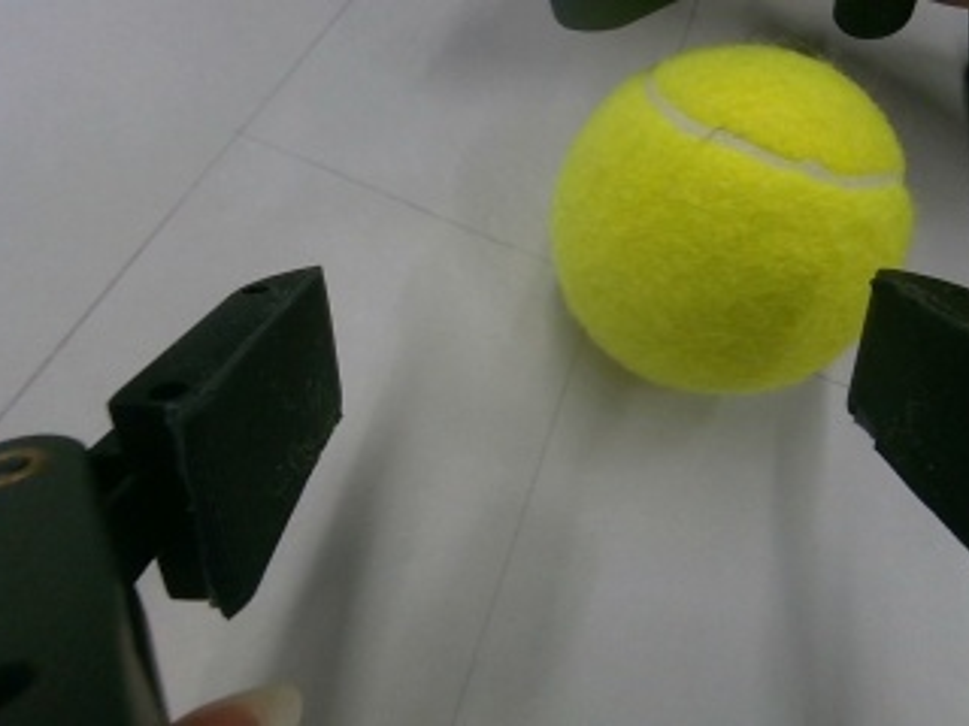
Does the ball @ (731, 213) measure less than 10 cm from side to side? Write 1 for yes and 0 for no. 1
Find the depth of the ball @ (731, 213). Maybe 102 mm.
